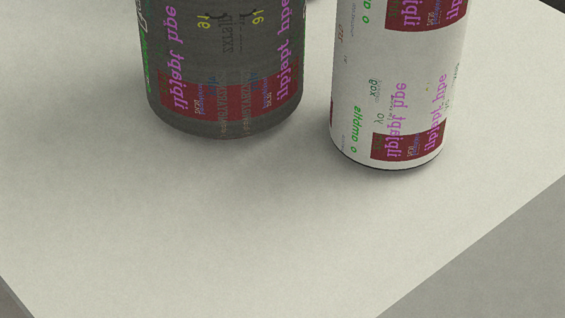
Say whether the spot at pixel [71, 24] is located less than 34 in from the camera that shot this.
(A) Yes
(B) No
(A)
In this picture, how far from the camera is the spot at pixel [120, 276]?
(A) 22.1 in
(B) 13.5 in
(B)
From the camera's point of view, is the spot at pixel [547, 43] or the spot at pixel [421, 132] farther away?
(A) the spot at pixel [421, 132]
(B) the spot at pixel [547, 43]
(B)
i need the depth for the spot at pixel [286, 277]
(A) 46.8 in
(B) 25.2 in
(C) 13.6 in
(C)
